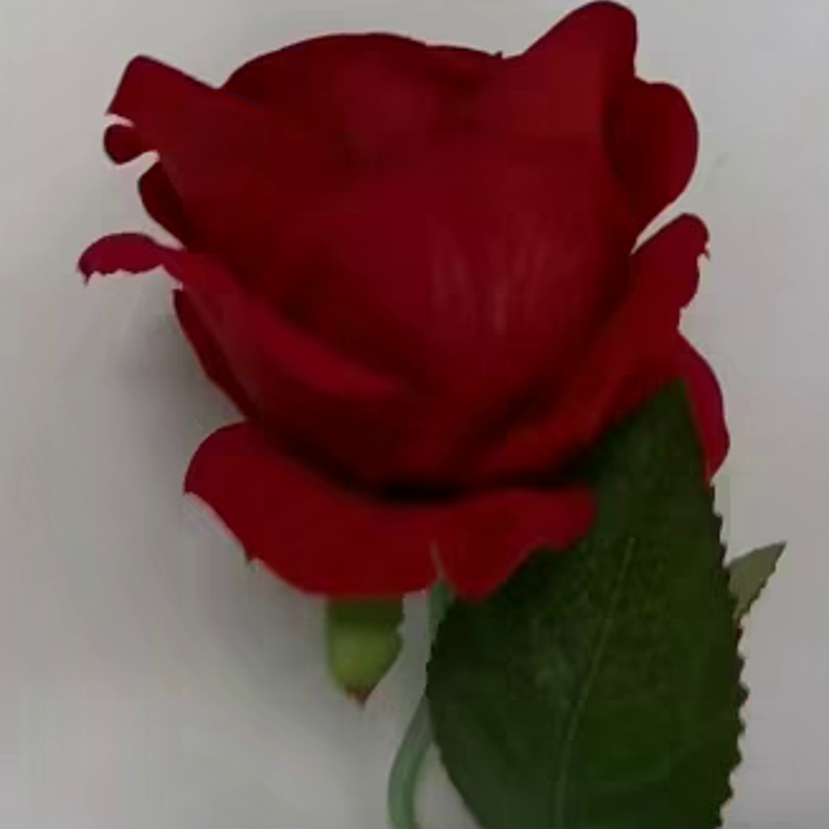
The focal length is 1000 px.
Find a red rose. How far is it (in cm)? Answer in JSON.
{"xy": [417, 315], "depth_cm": 11.0}
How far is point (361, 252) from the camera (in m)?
0.111
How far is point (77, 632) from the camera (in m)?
0.168
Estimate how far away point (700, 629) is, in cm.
11.6
